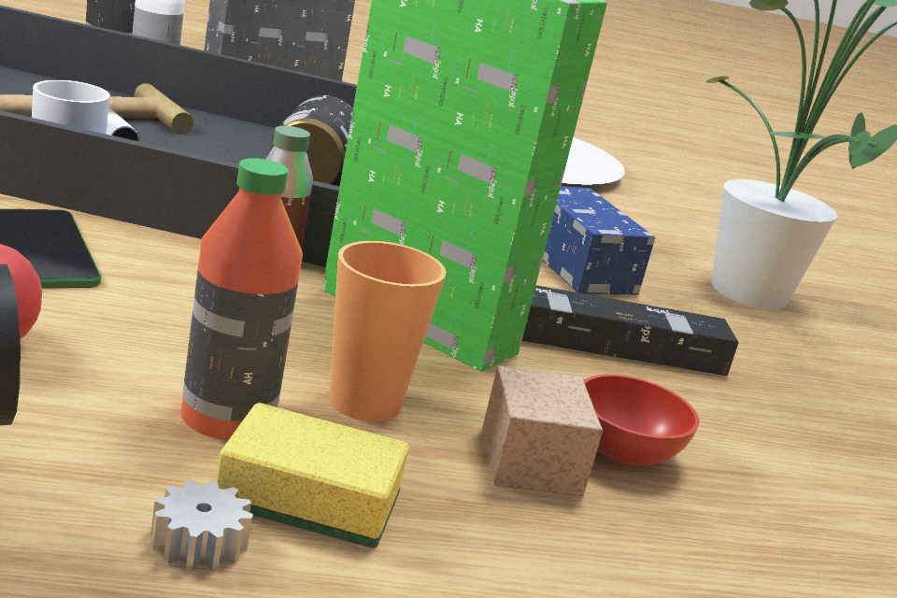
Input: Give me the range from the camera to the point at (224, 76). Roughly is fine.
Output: Roughly 1.38 m.
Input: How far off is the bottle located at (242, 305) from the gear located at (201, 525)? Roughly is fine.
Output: It comes to 0.15 m.
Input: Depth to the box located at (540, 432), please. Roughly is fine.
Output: About 0.75 m.
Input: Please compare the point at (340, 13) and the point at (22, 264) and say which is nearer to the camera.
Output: I'd say the point at (22, 264).
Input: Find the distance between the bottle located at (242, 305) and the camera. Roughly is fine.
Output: Somewhere near 0.71 m.
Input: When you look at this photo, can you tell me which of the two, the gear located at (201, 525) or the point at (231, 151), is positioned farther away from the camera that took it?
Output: The point at (231, 151) sits farther back.
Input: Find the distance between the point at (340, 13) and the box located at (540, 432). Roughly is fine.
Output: I'd say 0.89 m.
